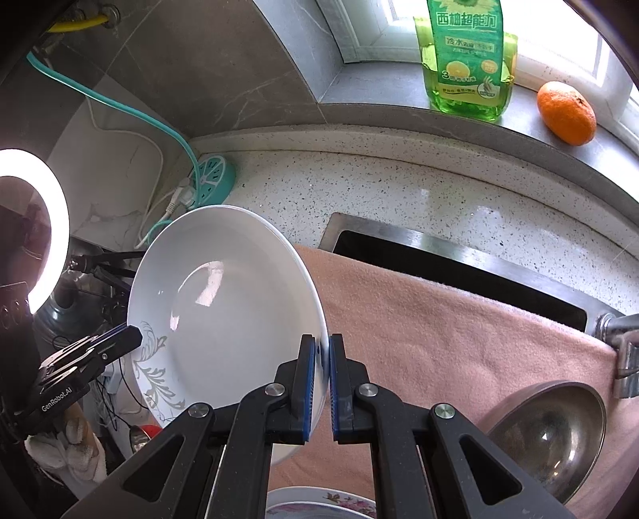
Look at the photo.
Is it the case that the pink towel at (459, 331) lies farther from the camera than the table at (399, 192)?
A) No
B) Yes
A
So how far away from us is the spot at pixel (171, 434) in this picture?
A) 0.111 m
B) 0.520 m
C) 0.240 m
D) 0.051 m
D
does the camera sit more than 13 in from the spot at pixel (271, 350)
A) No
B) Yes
A
